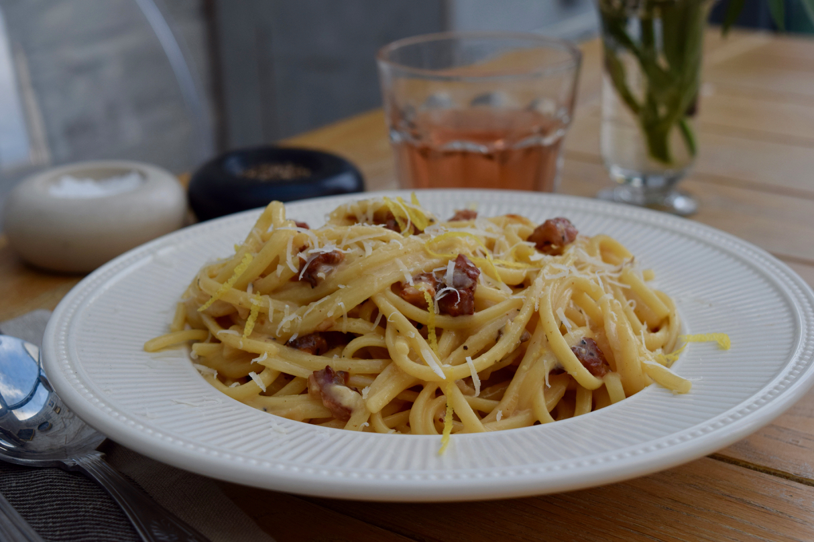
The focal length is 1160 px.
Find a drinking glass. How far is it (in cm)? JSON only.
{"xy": [478, 109], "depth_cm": 52.8}
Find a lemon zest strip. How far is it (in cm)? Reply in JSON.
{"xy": [447, 420], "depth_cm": 33.5}
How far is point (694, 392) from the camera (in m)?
0.34
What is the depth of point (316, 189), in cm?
53.2
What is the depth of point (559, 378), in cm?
37.9
